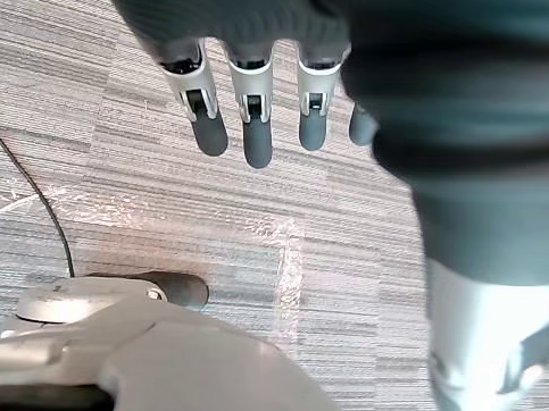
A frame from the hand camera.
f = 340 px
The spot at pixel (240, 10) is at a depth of 7.0 centimetres.
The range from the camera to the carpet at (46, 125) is 50.5 centimetres.
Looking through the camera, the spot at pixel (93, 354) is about 11.3 centimetres away.
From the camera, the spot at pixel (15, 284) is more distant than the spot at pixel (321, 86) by 33.3 centimetres.
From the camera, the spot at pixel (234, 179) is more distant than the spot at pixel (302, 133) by 40.8 centimetres.
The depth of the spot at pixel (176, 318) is 14.1 centimetres.
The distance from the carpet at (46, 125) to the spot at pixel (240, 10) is 55.1 centimetres.
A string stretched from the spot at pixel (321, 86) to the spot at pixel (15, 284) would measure 52.6 centimetres.
